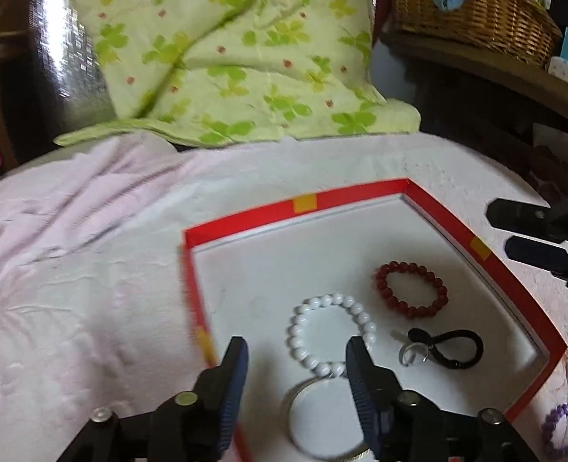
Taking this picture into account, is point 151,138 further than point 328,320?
Yes

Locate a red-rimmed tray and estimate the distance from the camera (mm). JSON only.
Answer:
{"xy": [525, 310], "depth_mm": 190}

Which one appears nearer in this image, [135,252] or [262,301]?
[262,301]

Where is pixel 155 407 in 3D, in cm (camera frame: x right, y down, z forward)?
(-9.3, 12.1, 16.1)

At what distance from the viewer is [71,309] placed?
0.225 meters

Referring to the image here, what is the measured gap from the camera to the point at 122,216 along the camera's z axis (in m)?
0.360

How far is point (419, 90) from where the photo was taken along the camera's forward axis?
2.966ft

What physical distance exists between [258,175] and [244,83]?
33.4 centimetres

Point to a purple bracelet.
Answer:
(560, 427)

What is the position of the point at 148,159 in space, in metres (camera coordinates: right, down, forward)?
(-0.208, -0.116, 0.404)

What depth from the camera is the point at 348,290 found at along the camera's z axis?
0.755 ft

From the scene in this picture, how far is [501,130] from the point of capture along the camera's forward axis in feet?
2.194

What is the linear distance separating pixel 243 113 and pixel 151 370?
1.709 ft

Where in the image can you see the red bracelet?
(412, 289)

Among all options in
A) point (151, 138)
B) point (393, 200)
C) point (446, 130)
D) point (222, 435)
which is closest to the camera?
point (222, 435)

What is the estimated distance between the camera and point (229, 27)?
1.959 ft

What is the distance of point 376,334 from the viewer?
197mm

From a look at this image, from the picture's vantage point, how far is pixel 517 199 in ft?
1.261

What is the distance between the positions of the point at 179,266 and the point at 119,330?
0.088 metres

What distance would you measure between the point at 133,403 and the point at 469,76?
1264 mm
